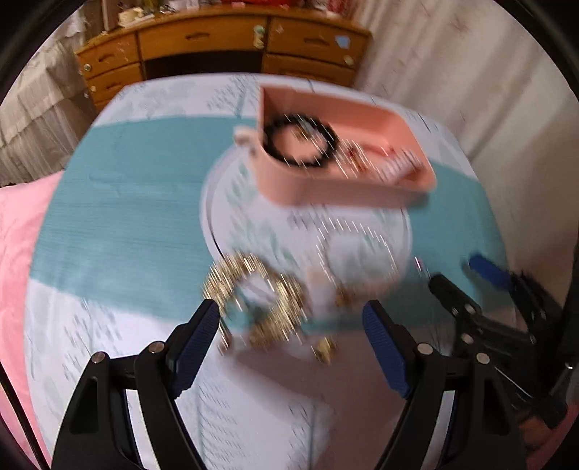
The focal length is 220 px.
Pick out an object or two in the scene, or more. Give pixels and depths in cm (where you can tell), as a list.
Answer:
- gold chain [253, 300]
- pink box [318, 184]: 16.3 cm
- pink cushion [18, 224]
- black bead bracelet [298, 144]

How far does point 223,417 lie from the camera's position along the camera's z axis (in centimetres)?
12.1

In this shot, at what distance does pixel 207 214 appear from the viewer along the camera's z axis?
17.9cm

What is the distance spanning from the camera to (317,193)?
0.175m

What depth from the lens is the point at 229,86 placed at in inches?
10.23

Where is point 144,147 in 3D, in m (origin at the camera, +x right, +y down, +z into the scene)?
(-0.163, -0.111, 0.197)

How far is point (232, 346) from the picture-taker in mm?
143

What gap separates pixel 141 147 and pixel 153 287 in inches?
6.49

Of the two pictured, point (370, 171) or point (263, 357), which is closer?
point (263, 357)

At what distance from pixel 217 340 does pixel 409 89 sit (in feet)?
2.091

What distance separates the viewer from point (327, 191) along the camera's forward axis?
0.172 metres

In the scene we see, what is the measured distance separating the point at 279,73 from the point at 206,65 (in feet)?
0.937

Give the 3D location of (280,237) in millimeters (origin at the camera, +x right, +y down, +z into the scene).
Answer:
(-6, -6, 181)

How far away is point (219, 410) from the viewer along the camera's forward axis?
12.2 cm

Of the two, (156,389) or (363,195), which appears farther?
(363,195)

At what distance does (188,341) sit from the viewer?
7.6cm

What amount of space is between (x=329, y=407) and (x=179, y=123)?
0.328 meters
